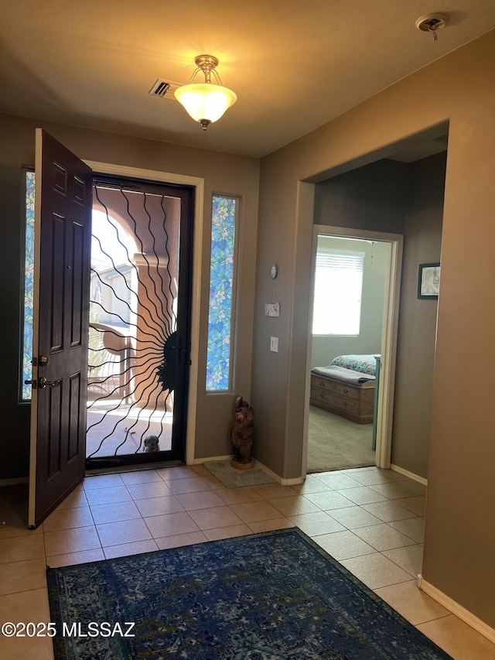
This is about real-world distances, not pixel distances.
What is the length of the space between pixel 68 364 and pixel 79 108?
5.67 feet

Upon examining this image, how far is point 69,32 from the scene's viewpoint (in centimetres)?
239

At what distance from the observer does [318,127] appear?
349cm

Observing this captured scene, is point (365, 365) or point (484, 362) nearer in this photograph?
point (484, 362)

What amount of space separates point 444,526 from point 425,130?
2.00m

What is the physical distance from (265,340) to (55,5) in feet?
8.88

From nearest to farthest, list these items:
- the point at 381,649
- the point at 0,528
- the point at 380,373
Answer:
the point at 381,649 < the point at 0,528 < the point at 380,373

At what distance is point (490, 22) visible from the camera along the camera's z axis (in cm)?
215

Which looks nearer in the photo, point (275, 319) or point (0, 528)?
point (0, 528)

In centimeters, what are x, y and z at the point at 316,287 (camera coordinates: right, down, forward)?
(102, -62, 732)

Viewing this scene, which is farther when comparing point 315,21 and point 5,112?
point 5,112

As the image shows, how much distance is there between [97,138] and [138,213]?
0.63 metres

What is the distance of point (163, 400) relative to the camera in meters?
4.29

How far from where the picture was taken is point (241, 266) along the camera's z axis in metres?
4.32

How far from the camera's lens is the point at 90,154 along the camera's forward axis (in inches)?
148

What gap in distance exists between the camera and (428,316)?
407 centimetres

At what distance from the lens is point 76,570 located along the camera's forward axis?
2.54 m

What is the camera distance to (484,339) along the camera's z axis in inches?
87.7

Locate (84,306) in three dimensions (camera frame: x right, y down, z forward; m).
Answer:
(-1.19, -0.18, 3.65)

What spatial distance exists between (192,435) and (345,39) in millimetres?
3104

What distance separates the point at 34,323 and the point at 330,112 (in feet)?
7.41

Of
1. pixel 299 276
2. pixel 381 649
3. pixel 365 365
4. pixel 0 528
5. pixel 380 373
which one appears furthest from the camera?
pixel 365 365

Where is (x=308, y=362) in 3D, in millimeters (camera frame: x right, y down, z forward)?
(483, 258, 3965)
